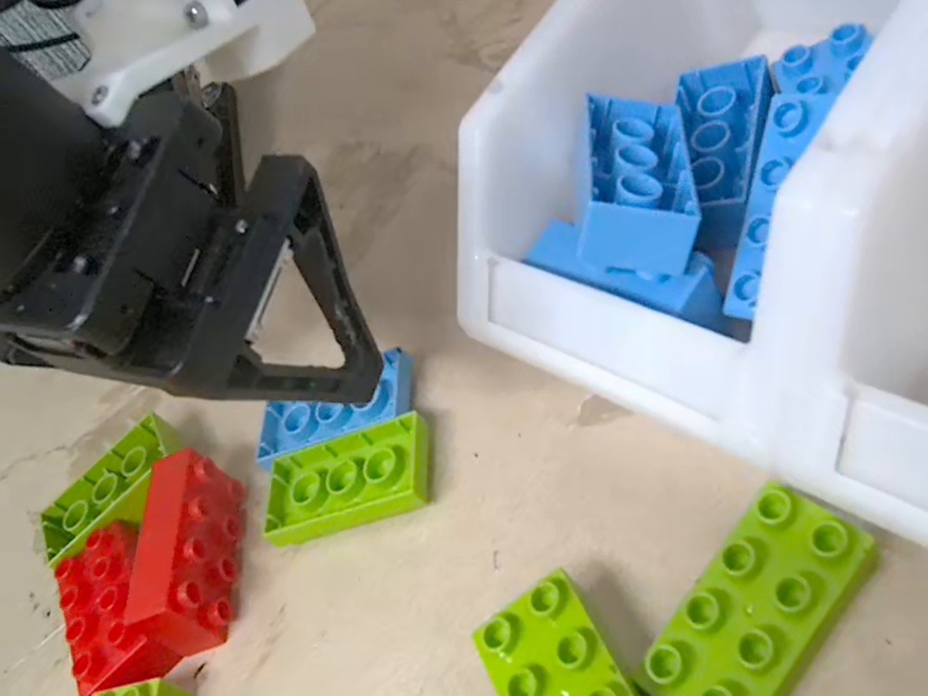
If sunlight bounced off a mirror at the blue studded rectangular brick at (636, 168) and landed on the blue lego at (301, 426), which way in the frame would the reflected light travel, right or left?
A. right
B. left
B.
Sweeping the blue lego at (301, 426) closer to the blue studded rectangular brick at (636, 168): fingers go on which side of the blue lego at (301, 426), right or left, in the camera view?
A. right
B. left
B.
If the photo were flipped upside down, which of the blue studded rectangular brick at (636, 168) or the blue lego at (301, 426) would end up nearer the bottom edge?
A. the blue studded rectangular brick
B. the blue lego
A.
